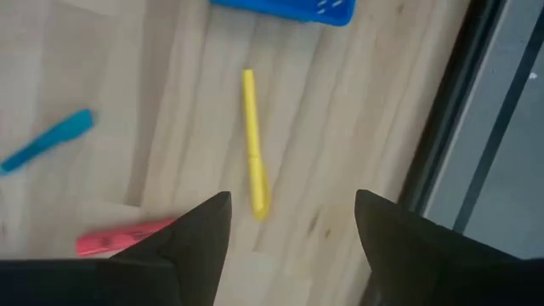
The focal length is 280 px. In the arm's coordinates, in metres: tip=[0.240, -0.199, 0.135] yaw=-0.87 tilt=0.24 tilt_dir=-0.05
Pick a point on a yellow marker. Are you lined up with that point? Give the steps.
Yellow marker: pixel (257, 171)
Spot straight below the gripper: (255, 147)
Offset right in the image ≈ 0.002 m
Offset up in the image ≈ -0.023 m
Image right, in the arm's axes = (cos(yaw), sin(yaw)) = (cos(-0.87), sin(-0.87)) = (0.645, -0.764)
Image up, in the arm's axes = (-sin(yaw), cos(yaw)) = (0.764, 0.645)
Move = offset right × image right + offset up × image up = 0.002 × (0.645, -0.764) + (-0.023) × (0.764, 0.645) = (-0.016, -0.016) m
New position = tip + move = (0.240, -0.199) + (-0.016, -0.016) = (0.224, -0.215) m
Distance to move = √((-0.016)² + (-0.016)²) = 0.023 m
Lined up (within 0.02 m)? 0.023 ≥ 0.02, so no
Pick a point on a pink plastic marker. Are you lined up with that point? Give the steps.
Pink plastic marker: pixel (97, 242)
Spot straight below the gripper: (255, 147)
Offset right in the image ≈ -0.139 m
Offset up in the image ≈ -0.080 m
Image right, in the arm's axes = (cos(yaw), sin(yaw)) = (cos(-0.87), sin(-0.87)) = (0.645, -0.764)
Image up, in the arm's axes = (-sin(yaw), cos(yaw)) = (0.764, 0.645)
Move = offset right × image right + offset up × image up = -0.139 × (0.645, -0.764) + (-0.080) × (0.764, 0.645) = (-0.151, 0.055) m
New position = tip + move = (0.240, -0.199) + (-0.151, 0.055) = (0.089, -0.144) m
Distance to move = √((-0.151)² + 0.055²) = 0.161 m
Lined up (within 0.02 m)? 0.161 ≥ 0.02, so no
